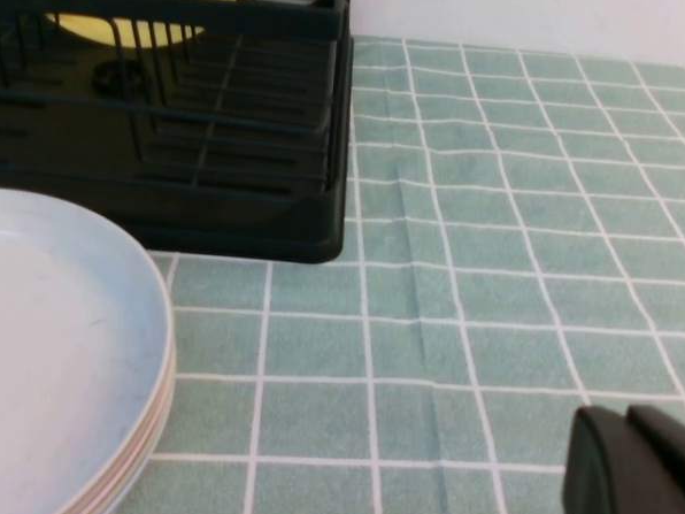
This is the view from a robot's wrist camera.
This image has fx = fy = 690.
Prompt: Estimate, in the real 3D scene, the distance from pixel (335, 169) to pixel (263, 401). Answer in cm. Digits only.
Response: 14.0

Prompt: Camera distance of pixel (122, 375)? Answer in cm. Digits only.
Response: 27.6

Prompt: Is the separation between pixel (102, 498) and the camera under 50 cm? Write 1 for yes and 0 for no.
Response: 1

Prompt: Is it pixel (335, 169) or pixel (41, 220) that's closer to the camera?
Response: pixel (41, 220)

Prompt: Q: distance between pixel (451, 312) and pixel (122, 375)? Answer in cm. Digits only.
Response: 16.3

